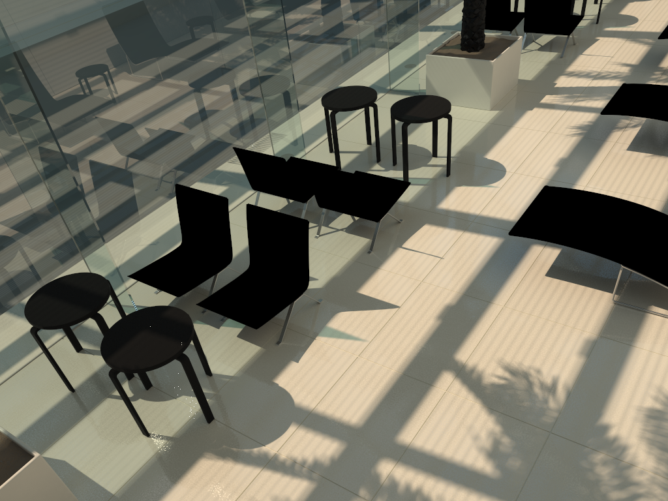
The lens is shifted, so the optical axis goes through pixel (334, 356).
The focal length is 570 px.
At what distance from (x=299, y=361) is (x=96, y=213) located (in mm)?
2422

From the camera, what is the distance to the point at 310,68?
7124 millimetres

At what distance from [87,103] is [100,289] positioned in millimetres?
1677

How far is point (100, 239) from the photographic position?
491 centimetres

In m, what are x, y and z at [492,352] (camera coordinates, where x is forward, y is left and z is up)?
(4.70, -1.31, 0.03)

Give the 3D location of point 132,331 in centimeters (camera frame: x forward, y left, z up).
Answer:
(422, 150, 18)

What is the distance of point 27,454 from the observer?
3.73 m

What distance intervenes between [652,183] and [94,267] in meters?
5.88

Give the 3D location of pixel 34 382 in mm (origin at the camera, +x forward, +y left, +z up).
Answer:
(5085, 2674, -235)

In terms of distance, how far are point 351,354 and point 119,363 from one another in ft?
6.16

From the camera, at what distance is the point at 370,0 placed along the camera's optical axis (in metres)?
7.67

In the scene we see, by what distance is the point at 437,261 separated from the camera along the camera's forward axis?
5.65 meters

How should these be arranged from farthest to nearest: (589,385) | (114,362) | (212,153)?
(212,153)
(589,385)
(114,362)

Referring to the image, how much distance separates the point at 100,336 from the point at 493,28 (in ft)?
26.7

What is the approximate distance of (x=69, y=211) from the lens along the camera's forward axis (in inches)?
193

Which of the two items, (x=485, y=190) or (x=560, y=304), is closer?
(x=560, y=304)

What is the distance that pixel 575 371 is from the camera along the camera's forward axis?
175 inches

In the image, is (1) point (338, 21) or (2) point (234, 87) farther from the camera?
(1) point (338, 21)

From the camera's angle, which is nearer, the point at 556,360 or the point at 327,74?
the point at 556,360

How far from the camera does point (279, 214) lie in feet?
16.3

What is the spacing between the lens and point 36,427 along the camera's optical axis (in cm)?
470

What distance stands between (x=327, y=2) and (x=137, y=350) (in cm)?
535

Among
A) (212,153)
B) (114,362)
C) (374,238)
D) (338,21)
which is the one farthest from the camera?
(338,21)
